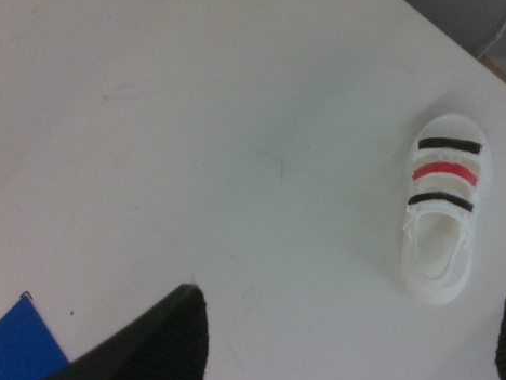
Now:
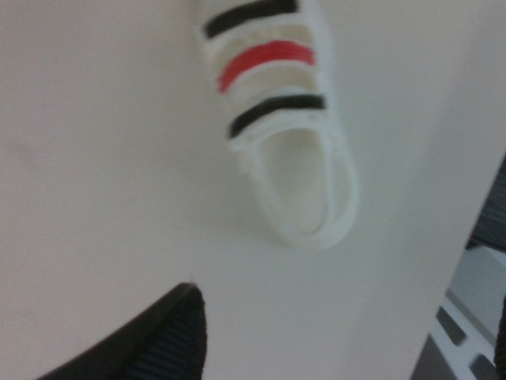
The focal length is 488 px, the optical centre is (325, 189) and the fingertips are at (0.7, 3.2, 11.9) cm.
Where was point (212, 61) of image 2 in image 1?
[415, 160]
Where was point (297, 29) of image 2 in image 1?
[472, 163]
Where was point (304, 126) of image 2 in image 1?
[454, 216]
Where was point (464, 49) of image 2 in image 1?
out of view
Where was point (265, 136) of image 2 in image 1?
[428, 211]
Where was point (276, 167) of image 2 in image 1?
[424, 235]
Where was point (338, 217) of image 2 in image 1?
[450, 285]
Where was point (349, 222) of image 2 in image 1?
[456, 293]
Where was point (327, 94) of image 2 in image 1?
[475, 205]
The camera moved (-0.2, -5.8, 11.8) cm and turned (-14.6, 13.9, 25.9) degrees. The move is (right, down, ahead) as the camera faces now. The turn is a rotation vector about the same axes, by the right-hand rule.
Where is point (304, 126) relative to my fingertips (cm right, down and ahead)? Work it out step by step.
Same point in image 1: (454, 216)
Lens distortion: small
Corrected for the turn = (454, 216) rotated by (14.6, -13.9, -25.9) degrees = (309, 62)
Disparity in y = 62 - 126 = -64 px
Pixels from centre = 62 - 189 = -127 px
Depth = (focal length * move down - pixels from centre * move ahead) / disparity = (488 * (-5.8) - (-127) * 11.8) / (-64) = (-2830.4 - (-1498.6)) / (-64) = -1331.8 / (-64) = 20.8 cm
Right of the camera = (x - centre x) * depth / focal length = (304 - 325) * 20.8 / 488 = -0.9 cm
Down from the camera = (y - centre y) * depth / focal length = (126 - 189) * 20.8 / 488 = -2.7 cm
Offset = (right, down, depth) - fingertips = (-0.9, -2.7, 20.8) - (0.7, 3.2, 11.9) = (-1.6, -5.9, 8.9) cm
Between the fingers? no
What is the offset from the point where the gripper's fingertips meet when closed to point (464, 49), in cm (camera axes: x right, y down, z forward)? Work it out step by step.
Same point in image 1: out of view, so can't triangulate
Depth: about 24.3 cm
Right of the camera = (x - centre x) * depth / focal length = (464 - 325) * 24.3 / 488 = 6.9 cm
Down from the camera = (y - centre y) * depth / focal length = (49 - 189) * 24.3 / 488 = -7.0 cm
Offset = (right, down, depth) - fingertips = (6.9, -7.0, 24.3) - (0.7, 3.2, 11.9) = (6.2, -10.2, 12.4) cm
Between the fingers? no
